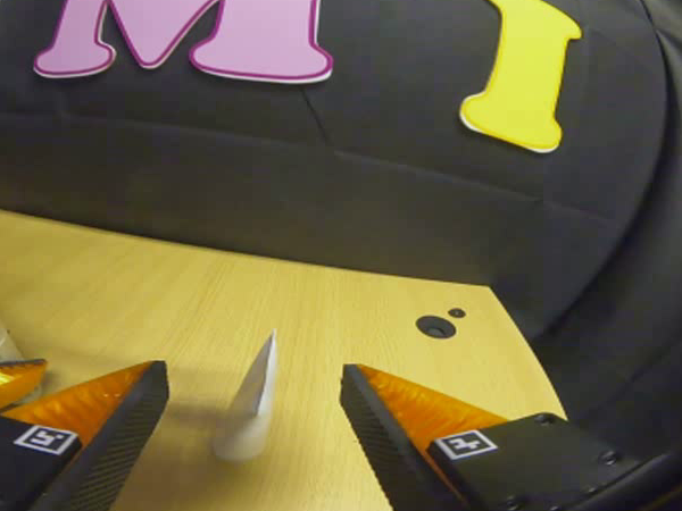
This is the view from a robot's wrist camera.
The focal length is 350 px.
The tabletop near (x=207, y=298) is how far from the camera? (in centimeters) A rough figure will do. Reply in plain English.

It's roughly 36 cm from the lens.

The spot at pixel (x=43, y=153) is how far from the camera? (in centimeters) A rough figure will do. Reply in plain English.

It's roughly 34 cm from the lens.

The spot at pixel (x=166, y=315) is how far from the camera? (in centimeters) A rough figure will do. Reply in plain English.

It's roughly 31 cm from the lens.

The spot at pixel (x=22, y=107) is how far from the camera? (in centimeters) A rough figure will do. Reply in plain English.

It's roughly 27 cm from the lens.

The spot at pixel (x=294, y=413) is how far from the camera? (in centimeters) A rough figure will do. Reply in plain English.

It's roughly 25 cm from the lens.

